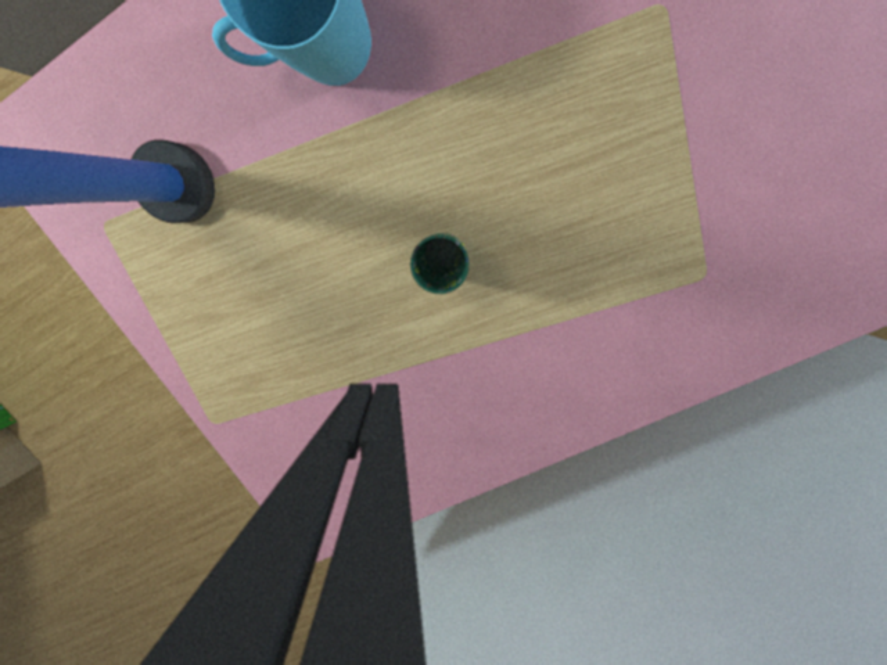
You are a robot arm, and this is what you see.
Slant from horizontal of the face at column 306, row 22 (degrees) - 0°
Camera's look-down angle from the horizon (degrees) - 73°
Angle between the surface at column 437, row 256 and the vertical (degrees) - 90°
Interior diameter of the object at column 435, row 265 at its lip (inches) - 2.1 inches
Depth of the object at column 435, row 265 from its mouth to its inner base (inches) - 3.5 inches
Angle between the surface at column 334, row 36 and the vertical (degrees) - 1°
